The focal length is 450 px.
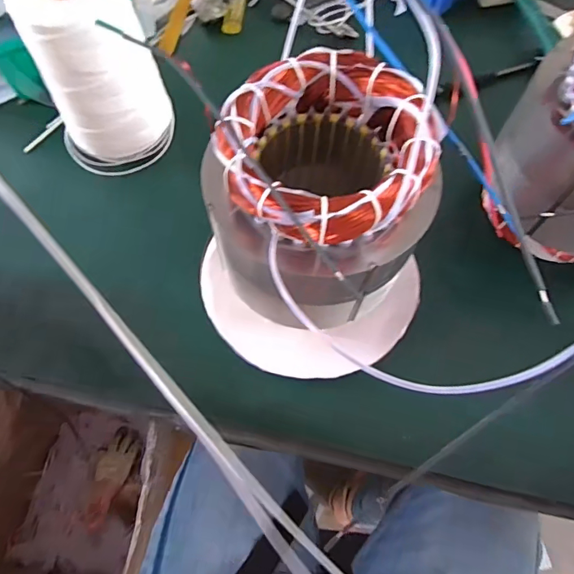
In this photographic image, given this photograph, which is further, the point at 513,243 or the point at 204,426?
the point at 513,243

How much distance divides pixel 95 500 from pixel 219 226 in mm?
810

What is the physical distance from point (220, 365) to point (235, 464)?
0.089 metres

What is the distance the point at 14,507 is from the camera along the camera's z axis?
88.8 cm

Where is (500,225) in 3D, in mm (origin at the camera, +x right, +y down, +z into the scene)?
(203, -58, 442)

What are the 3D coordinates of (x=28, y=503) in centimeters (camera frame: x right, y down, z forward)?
(-55.0, 45.9, 91.5)

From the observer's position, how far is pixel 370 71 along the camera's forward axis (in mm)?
292

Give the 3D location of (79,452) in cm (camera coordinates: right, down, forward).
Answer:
(-46.6, 37.1, 97.1)

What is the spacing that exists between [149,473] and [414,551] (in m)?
0.374

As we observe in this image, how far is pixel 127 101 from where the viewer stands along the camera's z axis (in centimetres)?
45.1

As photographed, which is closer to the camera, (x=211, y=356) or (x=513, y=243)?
(x=211, y=356)

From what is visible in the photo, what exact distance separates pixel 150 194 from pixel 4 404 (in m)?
0.544

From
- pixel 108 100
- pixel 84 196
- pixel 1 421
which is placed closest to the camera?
pixel 108 100

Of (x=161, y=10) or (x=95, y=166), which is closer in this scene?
(x=95, y=166)

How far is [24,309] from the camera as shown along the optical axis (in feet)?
1.414

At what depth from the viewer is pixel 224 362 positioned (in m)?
0.396

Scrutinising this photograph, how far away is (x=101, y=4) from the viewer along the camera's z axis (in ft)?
1.248

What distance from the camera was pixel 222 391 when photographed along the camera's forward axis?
39.0cm

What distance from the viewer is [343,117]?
32.2cm

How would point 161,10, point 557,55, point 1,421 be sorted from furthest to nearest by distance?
point 1,421 → point 161,10 → point 557,55

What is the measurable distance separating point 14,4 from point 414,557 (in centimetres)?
67.6

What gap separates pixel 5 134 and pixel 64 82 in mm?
165

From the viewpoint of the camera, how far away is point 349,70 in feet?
0.963
